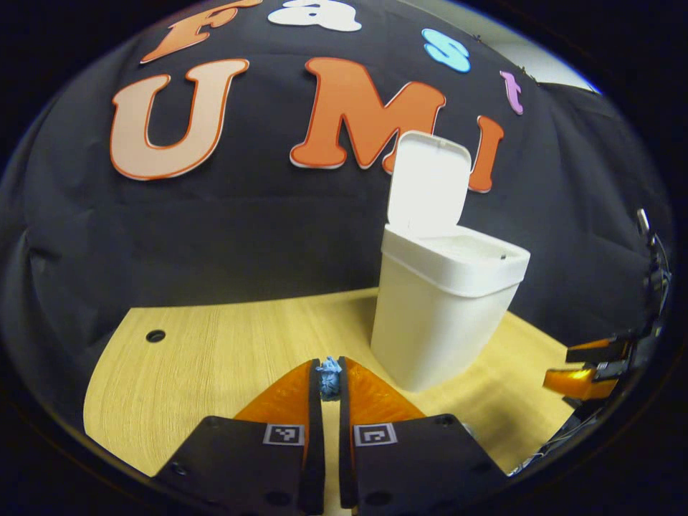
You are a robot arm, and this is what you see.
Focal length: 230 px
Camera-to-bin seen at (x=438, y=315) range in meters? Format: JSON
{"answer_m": 0.265}

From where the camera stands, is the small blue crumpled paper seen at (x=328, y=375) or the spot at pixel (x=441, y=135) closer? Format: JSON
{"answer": "small blue crumpled paper seen at (x=328, y=375)"}

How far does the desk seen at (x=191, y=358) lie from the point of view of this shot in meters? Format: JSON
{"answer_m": 0.356}

